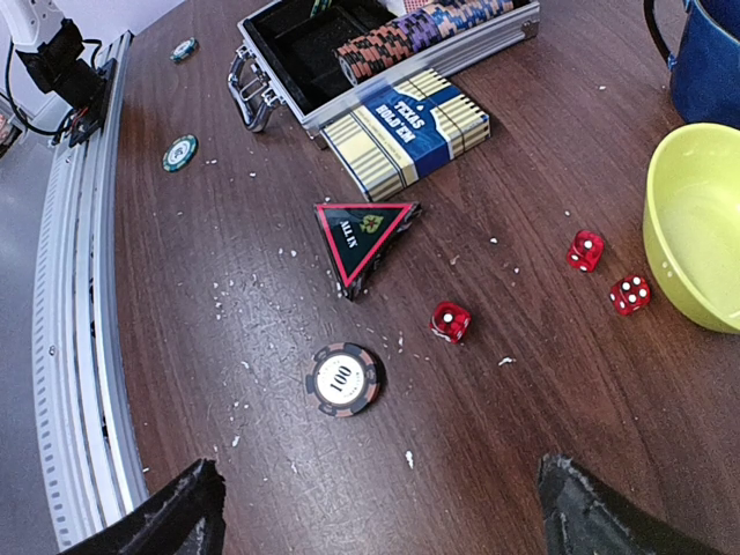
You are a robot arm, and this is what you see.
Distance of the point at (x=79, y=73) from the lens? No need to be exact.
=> That's 0.39 m.
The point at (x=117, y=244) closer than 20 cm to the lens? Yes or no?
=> No.
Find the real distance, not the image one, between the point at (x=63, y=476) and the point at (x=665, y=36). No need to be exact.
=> ~0.64 m
